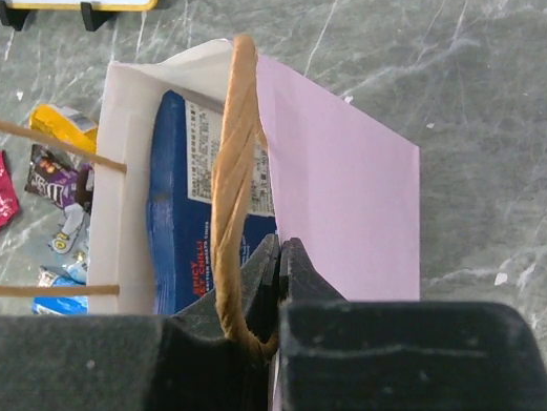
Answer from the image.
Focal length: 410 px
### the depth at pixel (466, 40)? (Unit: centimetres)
~33.2 cm

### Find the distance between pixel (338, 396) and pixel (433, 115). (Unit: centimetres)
~34.4 cm

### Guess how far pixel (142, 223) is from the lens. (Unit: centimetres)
~20.3 cm

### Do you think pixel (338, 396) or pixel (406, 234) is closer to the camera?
pixel (338, 396)

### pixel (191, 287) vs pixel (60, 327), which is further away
pixel (191, 287)

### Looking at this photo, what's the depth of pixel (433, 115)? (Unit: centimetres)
~33.7 cm

